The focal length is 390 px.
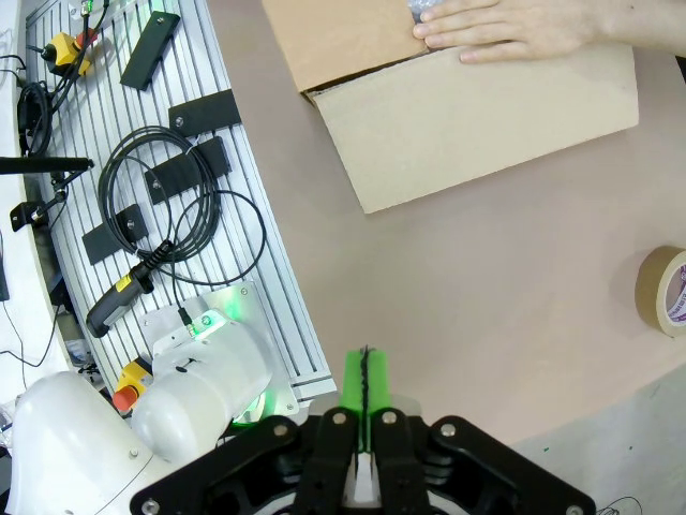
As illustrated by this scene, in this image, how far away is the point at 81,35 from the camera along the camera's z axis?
1.646ft

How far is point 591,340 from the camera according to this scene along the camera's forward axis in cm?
40.9

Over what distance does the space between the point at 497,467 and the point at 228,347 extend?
1.613 ft

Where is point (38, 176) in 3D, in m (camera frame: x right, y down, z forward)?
(-0.647, -0.194, 0.606)

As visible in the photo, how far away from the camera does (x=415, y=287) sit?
0.42 meters

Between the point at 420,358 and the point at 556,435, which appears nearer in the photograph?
the point at 420,358

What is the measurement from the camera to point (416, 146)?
0.978 feet

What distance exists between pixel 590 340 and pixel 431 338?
21.2 centimetres

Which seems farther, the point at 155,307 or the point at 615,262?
the point at 155,307

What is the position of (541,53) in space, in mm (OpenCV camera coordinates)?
(169, -184, 259)

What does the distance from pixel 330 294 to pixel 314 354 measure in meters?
0.21

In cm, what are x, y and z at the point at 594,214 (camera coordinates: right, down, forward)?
(29.6, -6.4, 38.3)

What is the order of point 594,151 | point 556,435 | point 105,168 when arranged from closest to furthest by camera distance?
point 594,151, point 105,168, point 556,435

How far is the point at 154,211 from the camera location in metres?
0.59

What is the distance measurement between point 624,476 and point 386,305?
200.5cm

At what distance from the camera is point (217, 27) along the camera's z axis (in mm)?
390

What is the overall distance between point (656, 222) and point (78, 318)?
3.265 ft

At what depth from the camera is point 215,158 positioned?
556 mm

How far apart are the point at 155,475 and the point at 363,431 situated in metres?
0.29

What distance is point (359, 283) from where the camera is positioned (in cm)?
42.7

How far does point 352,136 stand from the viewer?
0.30 m

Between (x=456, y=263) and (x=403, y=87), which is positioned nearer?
(x=403, y=87)

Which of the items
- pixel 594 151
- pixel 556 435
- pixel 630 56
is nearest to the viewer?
pixel 630 56
